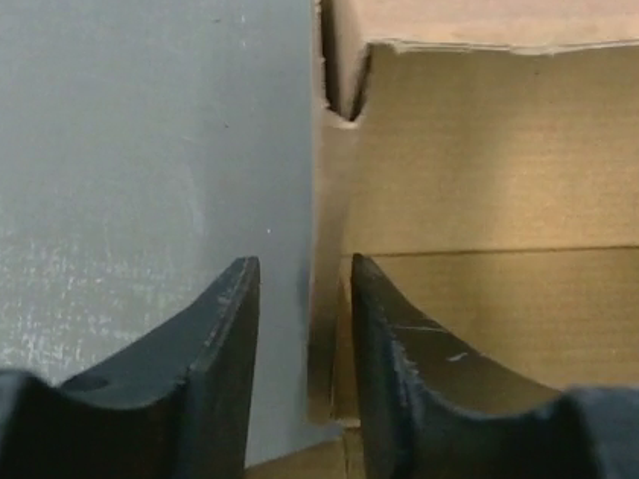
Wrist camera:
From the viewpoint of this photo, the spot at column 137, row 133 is 18.3cm away.
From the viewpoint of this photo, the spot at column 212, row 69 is 18.5cm away.
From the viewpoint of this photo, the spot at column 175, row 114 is 18.4cm away.
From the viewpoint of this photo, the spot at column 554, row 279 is 16.7cm away.
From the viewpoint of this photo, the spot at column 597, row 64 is 13.5cm away.
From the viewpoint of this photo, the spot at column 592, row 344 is 16.0cm away.
